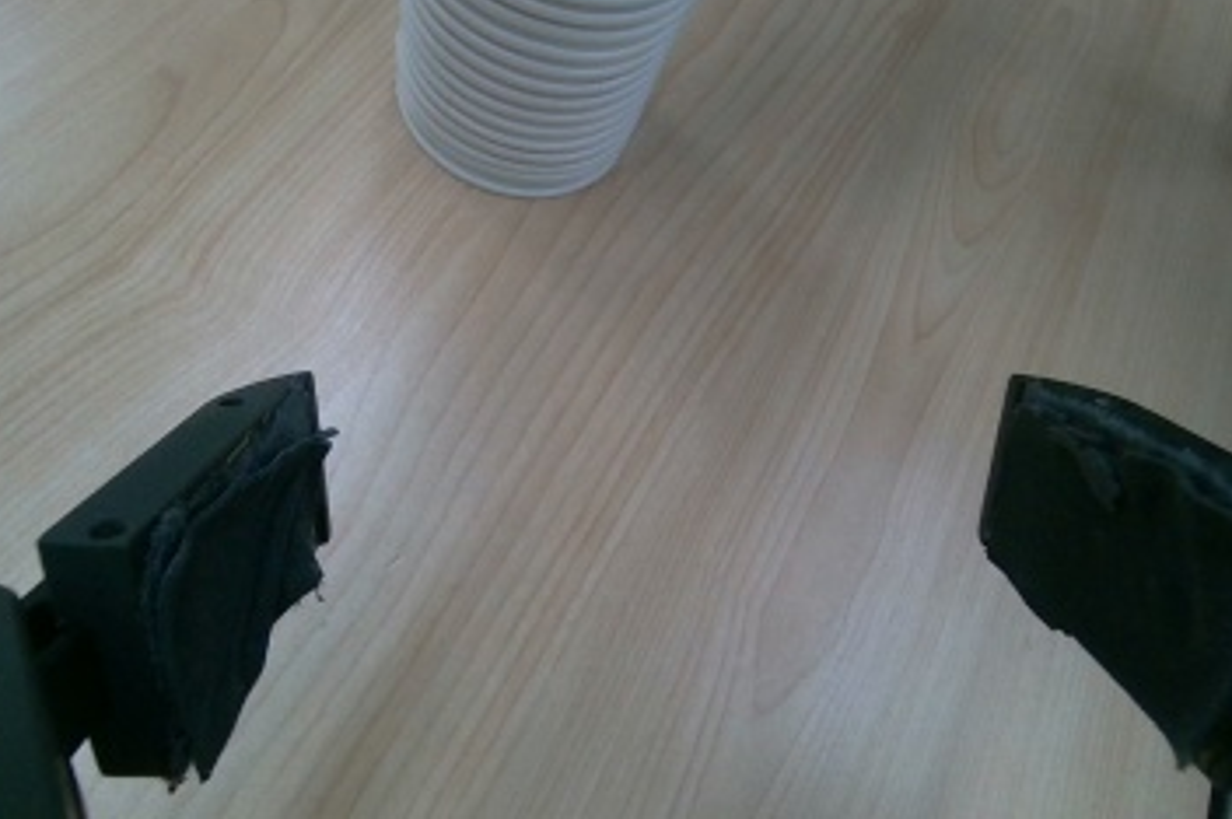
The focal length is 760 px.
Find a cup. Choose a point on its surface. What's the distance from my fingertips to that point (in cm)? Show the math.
Where the fingertips would meet: pixel (642, 449), depth: about 11.4 cm
Cup: pixel (530, 54), depth: about 17.3 cm
Forward = object depth - fingertip depth = 17.3 - 11.4 = 5.9 cm
Right of the fingertips: about -2.0 cm
Down from the fingertips: about -8.6 cm
Total distance = sqrt(forward^2 + right^2 + down^2) = sqrt(5.9^2 + (-2.0)^2 + (-8.6)^2) = 10.6 cm
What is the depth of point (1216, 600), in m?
0.062
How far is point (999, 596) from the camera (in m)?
0.214
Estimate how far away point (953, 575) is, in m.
0.212
